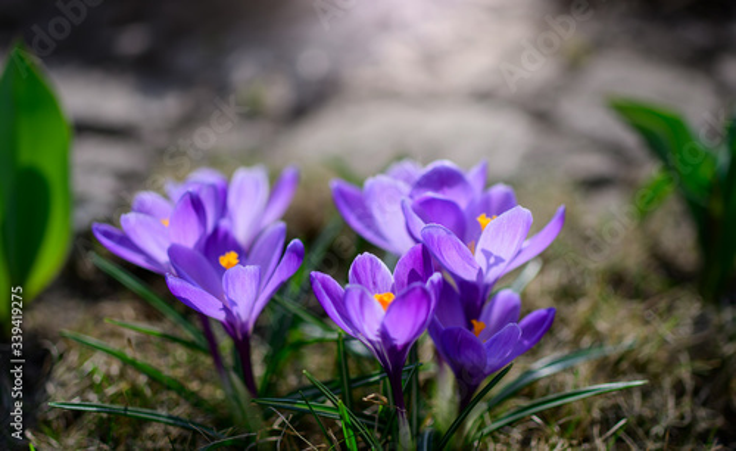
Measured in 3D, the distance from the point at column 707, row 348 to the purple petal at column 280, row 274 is 27cm.
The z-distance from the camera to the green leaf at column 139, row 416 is 40cm.
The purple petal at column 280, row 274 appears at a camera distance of 37cm.
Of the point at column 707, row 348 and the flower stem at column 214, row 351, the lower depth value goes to the flower stem at column 214, row 351.
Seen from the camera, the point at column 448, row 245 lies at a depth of 36cm.
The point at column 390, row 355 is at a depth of 36cm.
